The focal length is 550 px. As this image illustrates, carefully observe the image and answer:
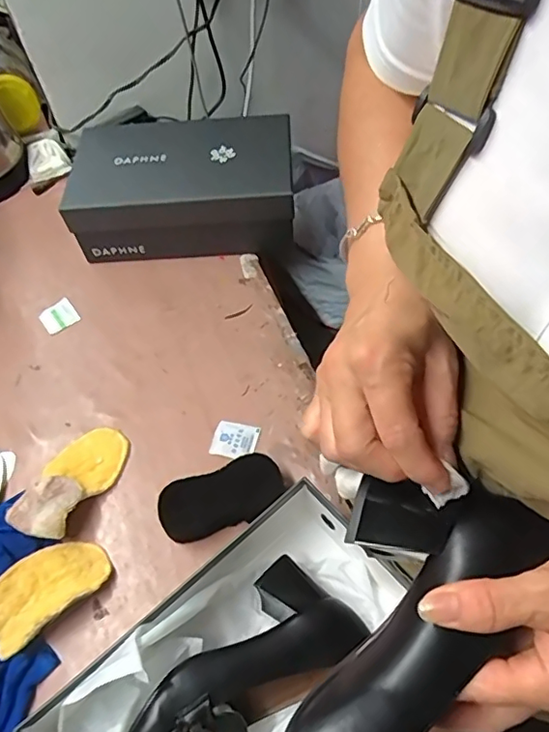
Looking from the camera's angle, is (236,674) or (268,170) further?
(268,170)

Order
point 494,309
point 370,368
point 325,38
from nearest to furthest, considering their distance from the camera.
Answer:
point 494,309
point 370,368
point 325,38

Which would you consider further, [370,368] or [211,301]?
[211,301]

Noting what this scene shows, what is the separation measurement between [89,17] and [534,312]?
103.1 centimetres

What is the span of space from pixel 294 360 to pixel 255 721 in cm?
38.1

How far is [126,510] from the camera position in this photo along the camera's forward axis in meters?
0.590

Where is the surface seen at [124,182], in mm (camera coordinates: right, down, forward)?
(-197, -240, 738)

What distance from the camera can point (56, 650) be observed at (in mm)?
518

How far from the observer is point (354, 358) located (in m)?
0.271

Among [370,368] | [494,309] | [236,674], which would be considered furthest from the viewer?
[236,674]

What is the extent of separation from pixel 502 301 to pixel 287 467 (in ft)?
1.315

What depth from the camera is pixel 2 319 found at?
74.7 cm

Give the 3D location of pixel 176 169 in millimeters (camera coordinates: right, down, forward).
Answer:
(-131, -262, 751)

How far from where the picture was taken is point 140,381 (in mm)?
688

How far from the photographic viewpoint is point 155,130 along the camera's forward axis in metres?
0.838

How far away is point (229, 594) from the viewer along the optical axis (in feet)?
1.634

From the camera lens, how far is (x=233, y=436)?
0.626m

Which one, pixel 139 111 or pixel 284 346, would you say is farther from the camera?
pixel 139 111

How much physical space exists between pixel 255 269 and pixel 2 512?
429 mm

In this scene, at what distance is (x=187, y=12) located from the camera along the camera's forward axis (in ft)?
2.642

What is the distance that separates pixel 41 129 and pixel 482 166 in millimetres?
980

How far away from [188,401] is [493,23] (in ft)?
1.705

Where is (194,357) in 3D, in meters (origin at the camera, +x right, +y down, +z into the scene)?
(-0.101, -0.010, 0.704)
